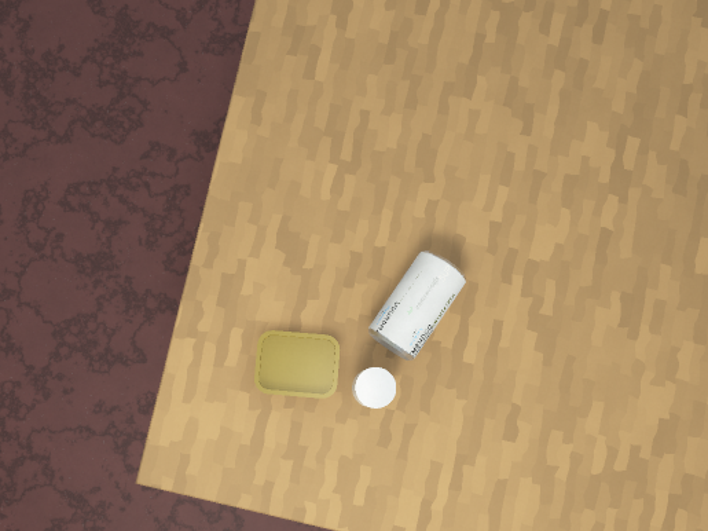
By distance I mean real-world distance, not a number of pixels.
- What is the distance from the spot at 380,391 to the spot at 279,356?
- 14.2 cm
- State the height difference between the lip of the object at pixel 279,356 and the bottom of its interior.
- 0.8 cm
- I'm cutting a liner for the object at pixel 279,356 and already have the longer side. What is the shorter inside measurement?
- 6.7 cm
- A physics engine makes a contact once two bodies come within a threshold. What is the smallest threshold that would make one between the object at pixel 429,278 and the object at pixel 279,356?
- 4.0 cm
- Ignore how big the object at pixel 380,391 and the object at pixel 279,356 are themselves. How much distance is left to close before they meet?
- 1.9 cm
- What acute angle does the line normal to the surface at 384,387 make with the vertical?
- 0°
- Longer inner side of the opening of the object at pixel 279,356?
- 9.1 cm
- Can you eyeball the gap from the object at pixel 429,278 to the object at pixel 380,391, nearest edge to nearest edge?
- 2.8 cm
